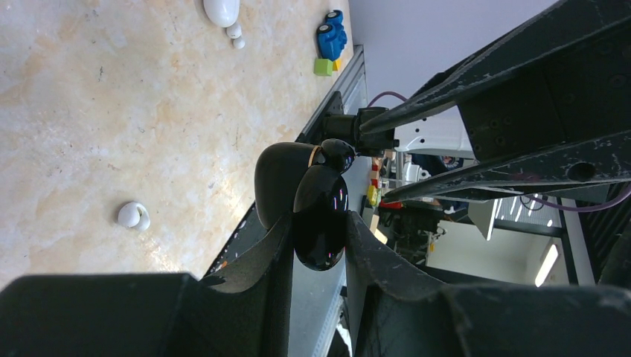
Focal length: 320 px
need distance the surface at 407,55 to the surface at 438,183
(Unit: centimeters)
73.9 cm
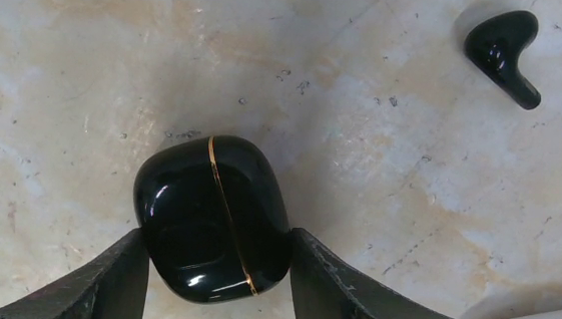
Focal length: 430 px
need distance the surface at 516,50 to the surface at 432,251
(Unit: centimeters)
6.9 cm
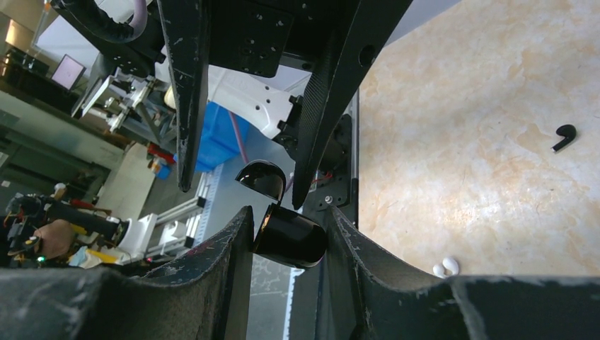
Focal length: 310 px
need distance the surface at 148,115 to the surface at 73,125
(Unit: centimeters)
265.6 cm
